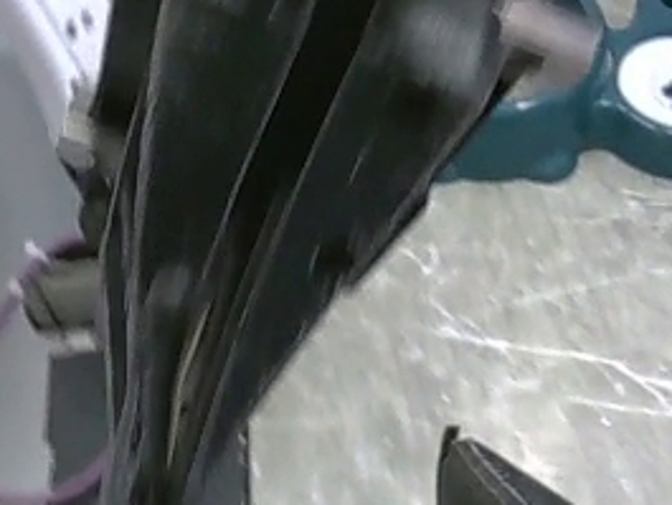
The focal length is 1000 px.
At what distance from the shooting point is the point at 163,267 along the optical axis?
0.18 meters

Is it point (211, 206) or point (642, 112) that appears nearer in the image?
point (211, 206)

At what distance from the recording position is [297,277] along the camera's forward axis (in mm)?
177

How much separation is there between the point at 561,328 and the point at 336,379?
0.14m

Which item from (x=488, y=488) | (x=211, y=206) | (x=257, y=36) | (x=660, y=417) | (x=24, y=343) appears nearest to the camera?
(x=488, y=488)

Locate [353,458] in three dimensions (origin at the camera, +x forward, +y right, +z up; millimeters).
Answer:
(577, 10, -120)

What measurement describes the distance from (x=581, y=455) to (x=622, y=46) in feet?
0.98

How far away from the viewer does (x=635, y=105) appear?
683mm

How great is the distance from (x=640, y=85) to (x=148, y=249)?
58.3 cm

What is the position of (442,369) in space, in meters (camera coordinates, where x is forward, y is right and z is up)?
(0.609, 0.063, -0.071)

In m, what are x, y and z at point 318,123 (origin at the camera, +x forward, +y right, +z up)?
(0.166, -0.003, 0.021)

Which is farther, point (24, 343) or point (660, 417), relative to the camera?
point (24, 343)

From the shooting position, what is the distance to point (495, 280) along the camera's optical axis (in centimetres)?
64.6

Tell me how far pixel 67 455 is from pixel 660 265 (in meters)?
0.38

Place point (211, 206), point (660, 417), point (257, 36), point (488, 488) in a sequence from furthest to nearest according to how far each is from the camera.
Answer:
1. point (660, 417)
2. point (211, 206)
3. point (257, 36)
4. point (488, 488)

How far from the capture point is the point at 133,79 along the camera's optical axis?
0.610 feet

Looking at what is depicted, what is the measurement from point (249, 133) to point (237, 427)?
5.9 centimetres

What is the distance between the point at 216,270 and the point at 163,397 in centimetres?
2.7

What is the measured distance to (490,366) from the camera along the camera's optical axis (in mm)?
607

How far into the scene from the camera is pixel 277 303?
0.18 m

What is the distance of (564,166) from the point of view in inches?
27.10

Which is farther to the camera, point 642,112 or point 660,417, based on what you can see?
point 642,112

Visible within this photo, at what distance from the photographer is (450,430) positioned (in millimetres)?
564
